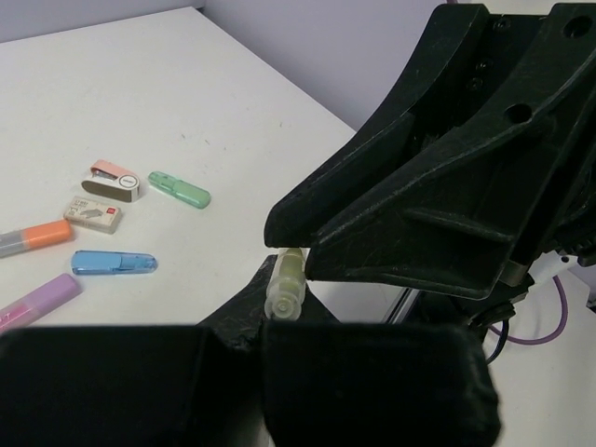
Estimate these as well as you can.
The estimated depth of the spot at (396, 288) from the camera is 52.7 cm.
The estimated depth of the spot at (588, 354) from the camera is 57.4 cm.
The estimated depth of the spot at (590, 267) from the camera is 64.6 cm.
The estimated depth of the spot at (269, 88) from the camera is 70.3 cm.
The estimated depth of the spot at (288, 201) from the camera is 11.4 cm.
